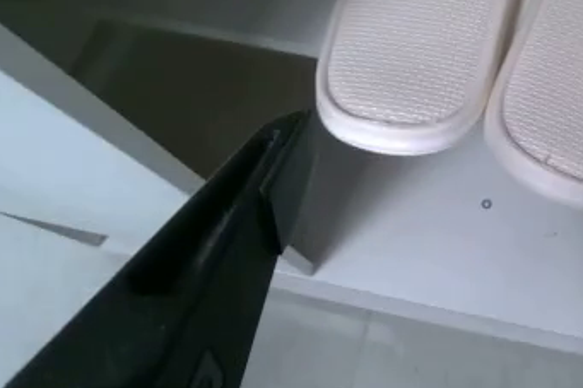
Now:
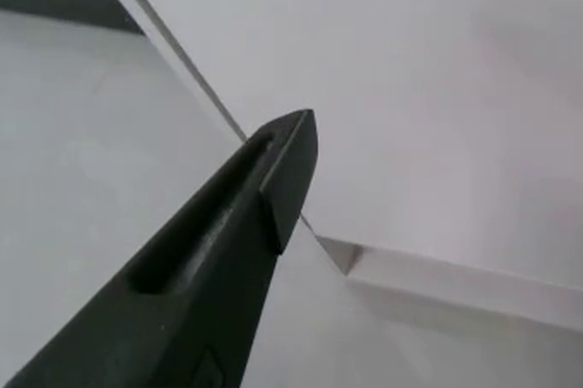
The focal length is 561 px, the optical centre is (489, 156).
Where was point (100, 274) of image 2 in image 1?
out of view
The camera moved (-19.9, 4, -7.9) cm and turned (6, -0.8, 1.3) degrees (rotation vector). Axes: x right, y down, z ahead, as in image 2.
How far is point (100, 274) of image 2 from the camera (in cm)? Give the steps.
In image 1: out of view, so can't triangulate
Depth ≈ 58.7 cm
